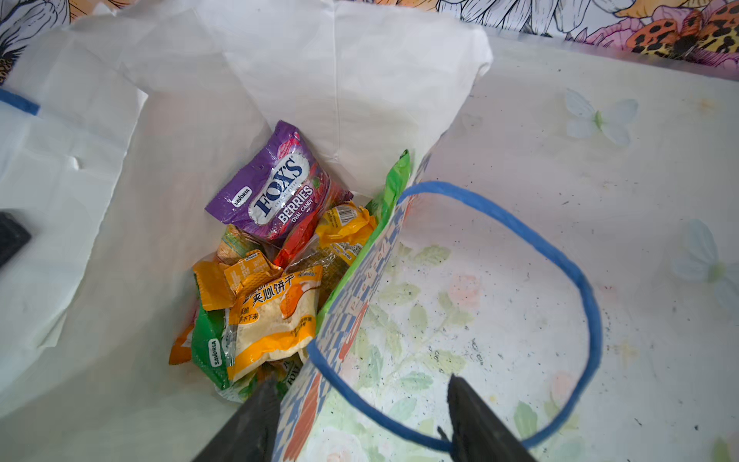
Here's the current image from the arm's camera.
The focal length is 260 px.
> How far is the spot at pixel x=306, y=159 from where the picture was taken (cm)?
26.7
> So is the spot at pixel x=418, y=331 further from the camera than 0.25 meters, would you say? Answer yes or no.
Yes.
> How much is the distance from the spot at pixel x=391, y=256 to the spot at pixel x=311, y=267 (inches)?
6.6
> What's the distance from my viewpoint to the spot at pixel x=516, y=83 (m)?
0.433
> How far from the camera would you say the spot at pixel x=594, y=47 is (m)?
0.444
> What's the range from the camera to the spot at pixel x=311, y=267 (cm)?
24.3
